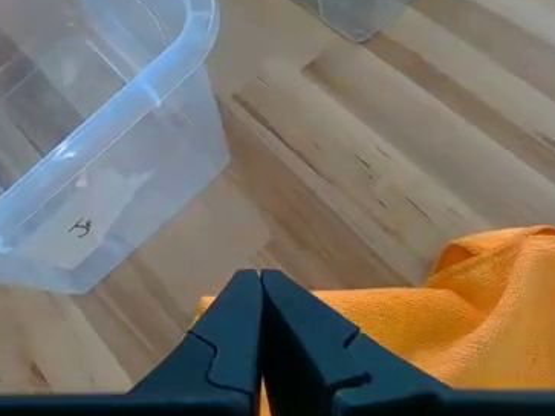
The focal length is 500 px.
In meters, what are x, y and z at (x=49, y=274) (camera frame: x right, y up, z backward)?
(-0.129, -0.038, -0.266)

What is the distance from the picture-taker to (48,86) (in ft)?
1.236

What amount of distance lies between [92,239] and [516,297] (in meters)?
0.228

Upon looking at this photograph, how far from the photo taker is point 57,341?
0.313m

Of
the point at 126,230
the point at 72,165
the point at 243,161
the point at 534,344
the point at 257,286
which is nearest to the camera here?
the point at 257,286

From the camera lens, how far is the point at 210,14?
20.1cm

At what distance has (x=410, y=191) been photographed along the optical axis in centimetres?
32.1

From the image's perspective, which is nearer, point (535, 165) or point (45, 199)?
point (45, 199)

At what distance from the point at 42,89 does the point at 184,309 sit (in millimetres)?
215

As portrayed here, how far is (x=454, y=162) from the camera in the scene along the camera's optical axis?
32.4cm

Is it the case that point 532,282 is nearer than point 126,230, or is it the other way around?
point 532,282

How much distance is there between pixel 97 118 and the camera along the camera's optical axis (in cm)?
19.3

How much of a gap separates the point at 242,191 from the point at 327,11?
0.150m

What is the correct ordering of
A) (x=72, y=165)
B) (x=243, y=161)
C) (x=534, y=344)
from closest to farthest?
(x=72, y=165), (x=534, y=344), (x=243, y=161)

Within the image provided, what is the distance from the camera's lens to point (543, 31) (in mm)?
347

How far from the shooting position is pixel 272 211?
12.84 inches

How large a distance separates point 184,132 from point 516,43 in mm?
231

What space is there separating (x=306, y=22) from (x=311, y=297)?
1.047 ft

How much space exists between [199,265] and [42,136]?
0.543ft

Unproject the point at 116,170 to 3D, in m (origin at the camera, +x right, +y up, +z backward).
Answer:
(-0.081, 0.019, -0.242)

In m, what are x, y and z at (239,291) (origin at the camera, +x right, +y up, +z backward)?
(-0.007, -0.016, -0.093)

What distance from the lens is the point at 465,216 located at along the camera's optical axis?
0.312 m
